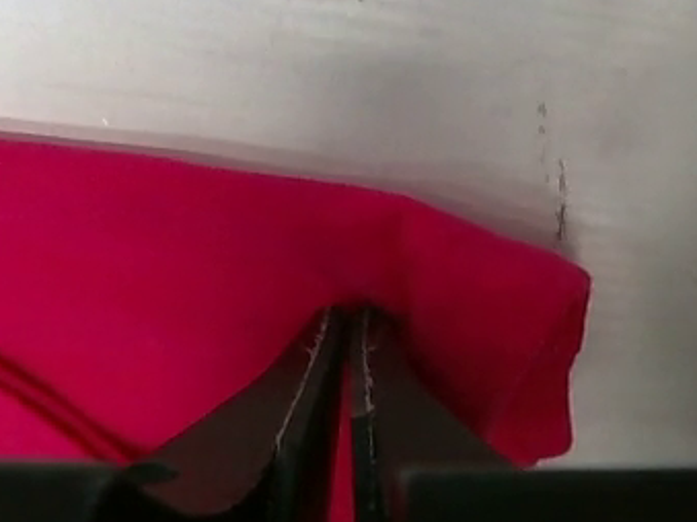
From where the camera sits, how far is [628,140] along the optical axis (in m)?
0.131

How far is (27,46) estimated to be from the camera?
5.50 inches

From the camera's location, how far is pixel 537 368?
0.472ft

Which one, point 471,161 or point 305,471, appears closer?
point 305,471

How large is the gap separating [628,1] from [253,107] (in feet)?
0.209

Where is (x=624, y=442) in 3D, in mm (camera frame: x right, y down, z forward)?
(53, 35, 154)

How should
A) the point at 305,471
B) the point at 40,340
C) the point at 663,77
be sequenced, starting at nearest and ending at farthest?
the point at 305,471
the point at 663,77
the point at 40,340

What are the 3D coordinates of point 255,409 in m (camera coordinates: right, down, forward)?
(-0.011, 0.017, 0.095)

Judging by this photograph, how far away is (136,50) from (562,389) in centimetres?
9.6

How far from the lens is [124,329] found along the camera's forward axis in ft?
0.501

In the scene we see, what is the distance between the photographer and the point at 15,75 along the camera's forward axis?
5.59 inches

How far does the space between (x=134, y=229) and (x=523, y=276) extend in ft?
0.225

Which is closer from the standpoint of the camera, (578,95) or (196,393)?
(578,95)

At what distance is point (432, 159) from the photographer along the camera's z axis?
0.451 ft

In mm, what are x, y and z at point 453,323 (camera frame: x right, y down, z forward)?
(19, 11, 142)

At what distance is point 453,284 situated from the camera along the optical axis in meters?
0.139

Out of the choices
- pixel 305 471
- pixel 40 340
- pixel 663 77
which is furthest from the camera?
pixel 40 340

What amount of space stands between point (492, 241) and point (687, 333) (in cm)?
4.1

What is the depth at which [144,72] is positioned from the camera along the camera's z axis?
0.139 metres

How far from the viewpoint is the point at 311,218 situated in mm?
140

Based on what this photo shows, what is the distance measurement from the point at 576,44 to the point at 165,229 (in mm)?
77
